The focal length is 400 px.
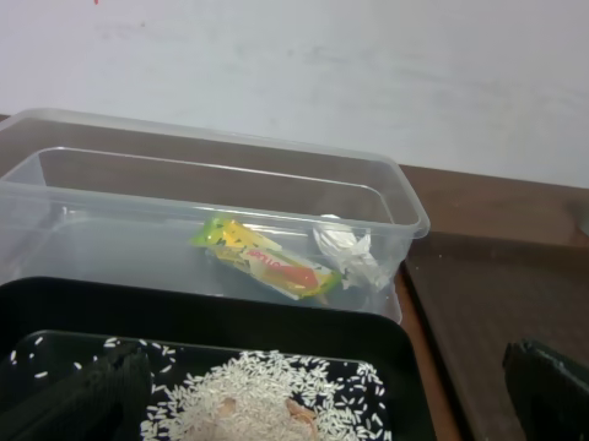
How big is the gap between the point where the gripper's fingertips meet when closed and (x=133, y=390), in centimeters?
4.4

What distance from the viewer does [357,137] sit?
60.3 centimetres

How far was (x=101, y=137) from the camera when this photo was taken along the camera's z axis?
1.175 feet

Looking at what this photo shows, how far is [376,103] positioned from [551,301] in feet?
1.148

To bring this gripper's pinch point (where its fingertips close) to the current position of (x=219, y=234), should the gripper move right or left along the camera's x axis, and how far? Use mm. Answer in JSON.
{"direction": "left", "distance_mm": 55}

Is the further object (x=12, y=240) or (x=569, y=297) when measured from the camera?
(x=569, y=297)

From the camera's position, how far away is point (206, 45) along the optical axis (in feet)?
1.736

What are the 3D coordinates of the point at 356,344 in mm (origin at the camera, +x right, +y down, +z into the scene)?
(45, 90, 286)

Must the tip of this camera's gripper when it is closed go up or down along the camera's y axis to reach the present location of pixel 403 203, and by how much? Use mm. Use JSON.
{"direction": "up", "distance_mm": 47}

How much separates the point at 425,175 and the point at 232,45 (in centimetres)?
33.5

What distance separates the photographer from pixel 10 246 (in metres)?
0.269

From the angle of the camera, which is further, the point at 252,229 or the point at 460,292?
the point at 460,292

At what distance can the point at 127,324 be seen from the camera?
27.9 cm

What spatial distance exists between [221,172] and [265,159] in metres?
0.042

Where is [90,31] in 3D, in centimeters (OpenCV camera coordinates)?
(-25.4, -23.7, 51.5)

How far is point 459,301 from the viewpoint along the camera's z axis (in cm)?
36.2

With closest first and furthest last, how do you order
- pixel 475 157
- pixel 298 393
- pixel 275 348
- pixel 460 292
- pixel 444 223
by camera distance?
1. pixel 298 393
2. pixel 275 348
3. pixel 460 292
4. pixel 444 223
5. pixel 475 157

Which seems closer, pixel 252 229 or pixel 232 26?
pixel 252 229

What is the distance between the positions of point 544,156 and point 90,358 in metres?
0.689

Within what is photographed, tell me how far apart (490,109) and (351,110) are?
21.6 cm

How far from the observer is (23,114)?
333 mm

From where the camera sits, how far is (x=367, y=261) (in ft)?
0.929

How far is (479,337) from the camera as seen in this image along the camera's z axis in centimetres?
32.7

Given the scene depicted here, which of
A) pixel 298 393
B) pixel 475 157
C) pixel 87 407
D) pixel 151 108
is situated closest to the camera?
pixel 87 407

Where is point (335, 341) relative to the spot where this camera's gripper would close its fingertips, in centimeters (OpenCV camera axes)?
(2.4, 5.3, 19.0)

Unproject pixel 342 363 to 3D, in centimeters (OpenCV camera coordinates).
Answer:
(3.6, 10.4, 28.8)

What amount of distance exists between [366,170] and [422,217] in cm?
10.4
